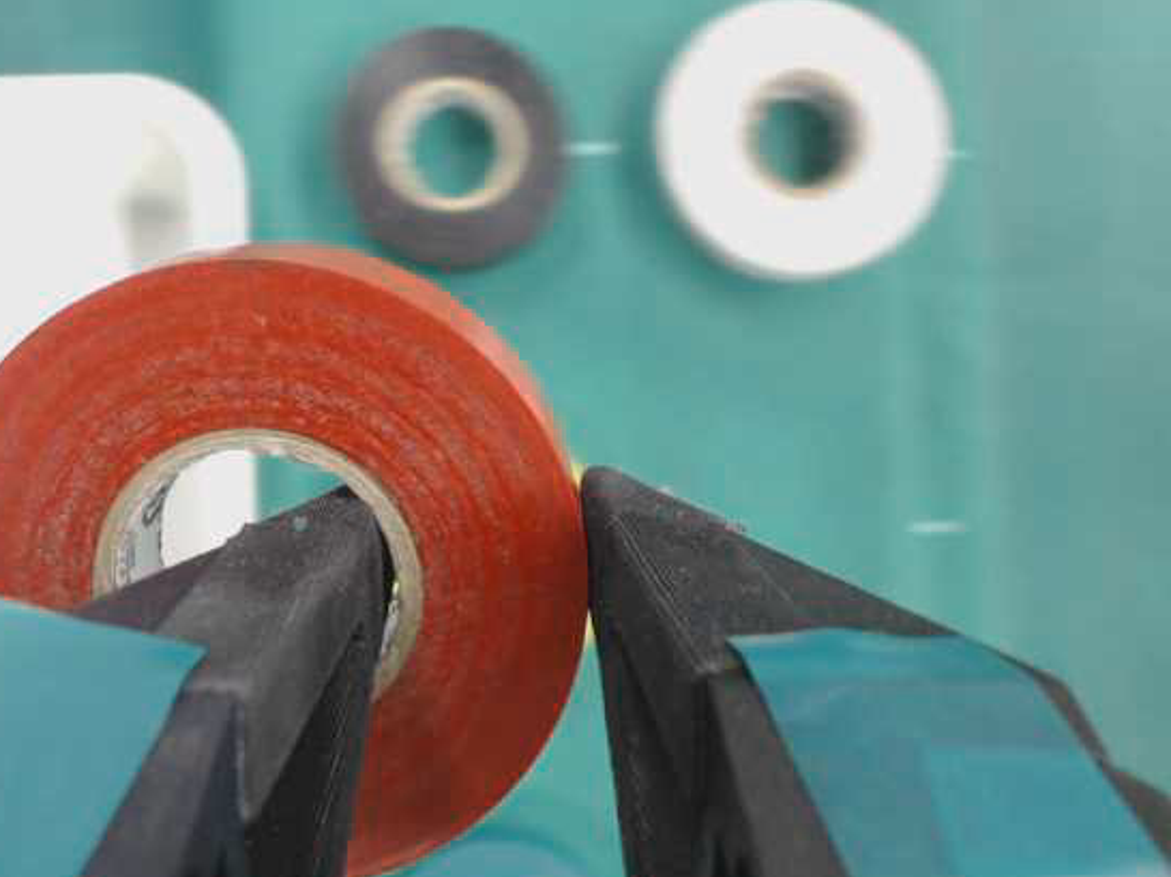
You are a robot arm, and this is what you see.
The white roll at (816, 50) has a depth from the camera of 38.5 centimeters.
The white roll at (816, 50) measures 8.1 centimeters across.
